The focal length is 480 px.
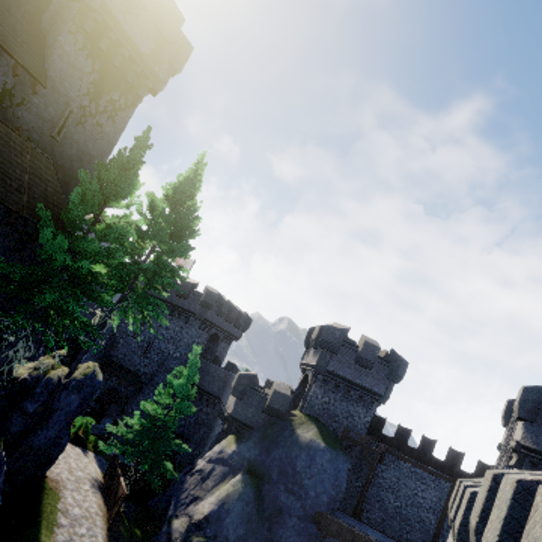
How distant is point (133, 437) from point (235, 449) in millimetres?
6736

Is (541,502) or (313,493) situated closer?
(541,502)

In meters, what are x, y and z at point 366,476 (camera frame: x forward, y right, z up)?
(35.26, 7.09, -15.30)

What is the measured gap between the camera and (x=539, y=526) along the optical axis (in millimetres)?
4642

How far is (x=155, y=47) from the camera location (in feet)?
91.8

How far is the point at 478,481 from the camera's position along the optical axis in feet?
59.0

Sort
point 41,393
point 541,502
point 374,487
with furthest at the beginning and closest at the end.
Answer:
1. point 374,487
2. point 41,393
3. point 541,502

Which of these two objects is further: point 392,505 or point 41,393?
point 392,505

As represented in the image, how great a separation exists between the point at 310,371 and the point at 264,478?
9.44 meters

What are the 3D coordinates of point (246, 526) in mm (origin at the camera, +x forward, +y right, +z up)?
(27874, -1463, -15007)

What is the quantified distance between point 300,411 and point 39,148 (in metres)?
24.0

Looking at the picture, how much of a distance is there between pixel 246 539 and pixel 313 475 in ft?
18.5

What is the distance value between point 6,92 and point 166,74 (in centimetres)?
1004

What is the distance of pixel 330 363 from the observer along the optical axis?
1377 inches

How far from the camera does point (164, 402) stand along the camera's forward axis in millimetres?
33215

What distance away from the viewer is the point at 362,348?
34987 mm

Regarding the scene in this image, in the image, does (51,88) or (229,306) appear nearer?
(51,88)

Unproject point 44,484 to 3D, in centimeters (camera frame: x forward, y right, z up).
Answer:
(2575, -1219, -1149)

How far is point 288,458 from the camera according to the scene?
3111cm

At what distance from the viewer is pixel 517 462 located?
25.8 meters

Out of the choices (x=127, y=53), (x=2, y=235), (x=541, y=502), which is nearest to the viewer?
(x=541, y=502)

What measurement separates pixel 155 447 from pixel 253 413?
719cm

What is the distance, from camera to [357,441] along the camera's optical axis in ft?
108
